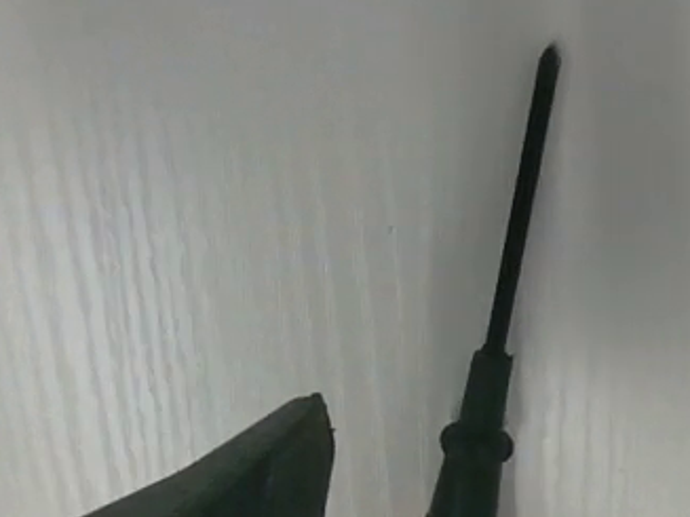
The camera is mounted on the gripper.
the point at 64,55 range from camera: 8 inches
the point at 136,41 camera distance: 8 inches
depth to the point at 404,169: 8 inches
